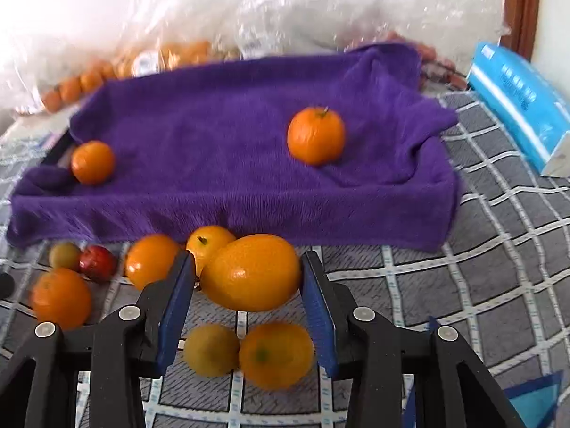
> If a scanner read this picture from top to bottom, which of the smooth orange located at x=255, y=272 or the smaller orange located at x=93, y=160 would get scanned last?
The smooth orange.
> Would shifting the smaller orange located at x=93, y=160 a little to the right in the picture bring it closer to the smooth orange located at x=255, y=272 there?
Yes.
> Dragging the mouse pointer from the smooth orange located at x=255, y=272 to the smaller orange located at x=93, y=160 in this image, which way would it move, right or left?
Left.
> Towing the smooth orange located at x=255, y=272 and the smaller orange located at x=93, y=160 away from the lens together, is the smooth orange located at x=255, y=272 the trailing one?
Yes.
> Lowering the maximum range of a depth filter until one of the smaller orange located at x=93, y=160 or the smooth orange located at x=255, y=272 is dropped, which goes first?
The smaller orange.
